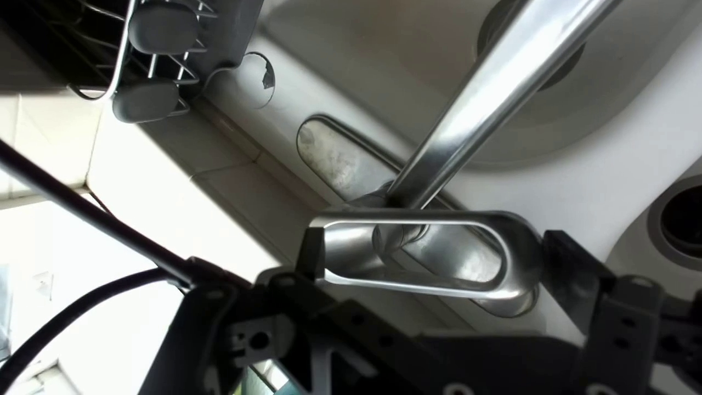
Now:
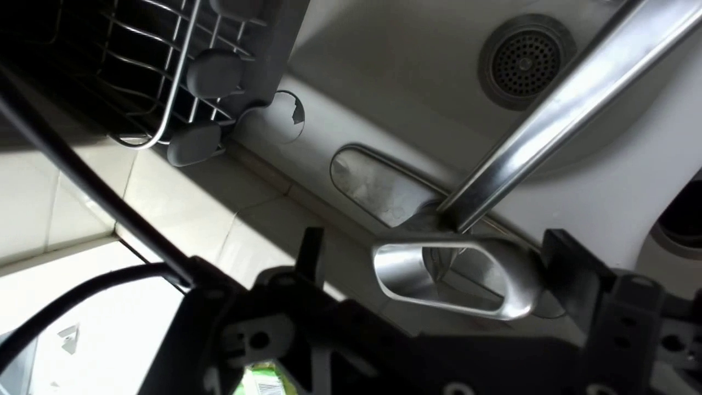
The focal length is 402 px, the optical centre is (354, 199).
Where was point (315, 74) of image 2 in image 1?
[291, 37]
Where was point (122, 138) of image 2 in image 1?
[82, 90]
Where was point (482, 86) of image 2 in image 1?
hidden
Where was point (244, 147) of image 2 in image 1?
[218, 109]
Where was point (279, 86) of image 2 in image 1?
[250, 48]
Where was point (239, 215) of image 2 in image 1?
[195, 179]
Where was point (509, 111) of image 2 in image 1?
hidden
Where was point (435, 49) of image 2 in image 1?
[435, 18]
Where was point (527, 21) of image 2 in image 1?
out of view
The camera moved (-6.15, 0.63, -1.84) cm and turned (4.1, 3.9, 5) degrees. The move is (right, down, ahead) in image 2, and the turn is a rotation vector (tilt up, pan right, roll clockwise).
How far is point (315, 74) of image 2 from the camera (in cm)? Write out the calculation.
In image 1: (291, 37)
Lens distortion: small
Corrected for the turn = (291, 37) rotated by (-4.1, -3.9, -5) degrees = (252, 75)
Shift in x = 252 - 315 = -63 px
Pixels from centre = 252 - 354 = -102 px
Depth = (focal length * move right - pixels from centre * move ahead) / shift = (402 * (-6.15) - (-102) * (-1.84)) / (-63) = (-2472.3 - 187.68) / (-63) = -2659.98 / (-63) = 42.2 cm
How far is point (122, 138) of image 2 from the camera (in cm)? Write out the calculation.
In image 1: (82, 90)
Lens distortion: small
Corrected for the turn = (82, 90) rotated by (-4.1, -3.9, -5) degrees = (37, 142)
Shift in x = 37 - 122 = -85 px
Pixels from centre = 37 - 354 = -317 px
Depth = (focal length * move right - pixels from centre * move ahead) / shift = (402 * (-6.15) - (-317) * (-1.84)) / (-85) = (-2472.3 - 583.28) / (-85) = -3055.58 / (-85) = 35.9 cm
